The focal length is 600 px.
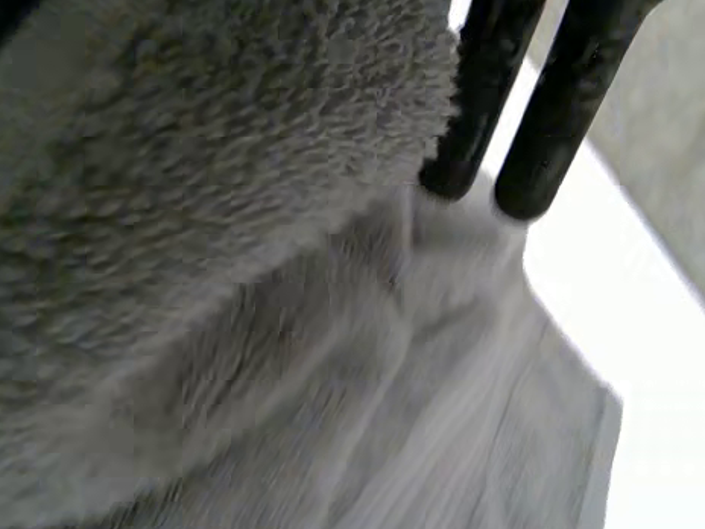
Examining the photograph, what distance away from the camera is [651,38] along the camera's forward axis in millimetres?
667

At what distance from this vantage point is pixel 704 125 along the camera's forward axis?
636 mm

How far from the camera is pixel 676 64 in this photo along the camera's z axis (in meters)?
0.65

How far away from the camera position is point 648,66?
2.199 ft

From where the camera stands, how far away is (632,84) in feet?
2.24

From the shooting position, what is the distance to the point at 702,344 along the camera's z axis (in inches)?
22.73

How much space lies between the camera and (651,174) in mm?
672

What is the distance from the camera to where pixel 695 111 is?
64.1cm
